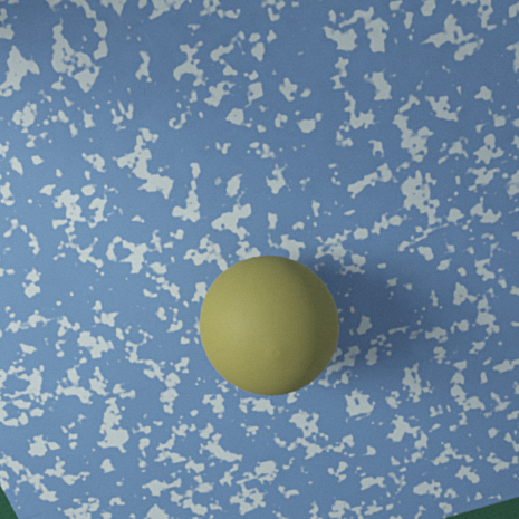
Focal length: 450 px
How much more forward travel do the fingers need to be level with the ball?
Around 86mm
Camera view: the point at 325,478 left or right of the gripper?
Right
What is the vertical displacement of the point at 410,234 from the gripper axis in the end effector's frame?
Up 20mm
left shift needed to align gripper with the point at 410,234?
Nope
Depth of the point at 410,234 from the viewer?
Around 218mm
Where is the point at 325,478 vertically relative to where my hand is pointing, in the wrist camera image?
Down 115mm
